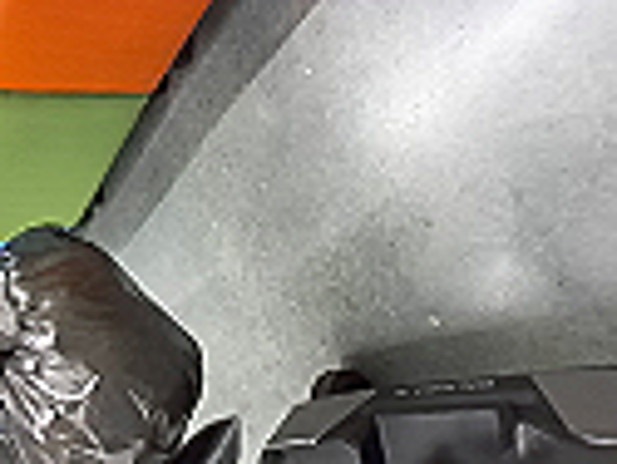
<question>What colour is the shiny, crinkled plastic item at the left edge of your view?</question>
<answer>Black</answer>
<question>hey which is further back, point 71,86 or point 204,135</question>
<answer>point 204,135</answer>
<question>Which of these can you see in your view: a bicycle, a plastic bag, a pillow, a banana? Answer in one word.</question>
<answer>Bag</answer>
<question>distance camera point 545,101
(in mm) Just the number.</question>
<answer>595</answer>
<question>checking depth order, the trash bag at 115,333 or point 180,66 nearer the camera?</question>
<answer>trash bag at 115,333</answer>
<question>Is point 392,372 more than 1000 millimeters from where the picture was taken?</question>
<answer>no</answer>
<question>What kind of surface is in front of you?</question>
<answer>It is a smooth, speckled grey floor with light reflecting off it.</answer>
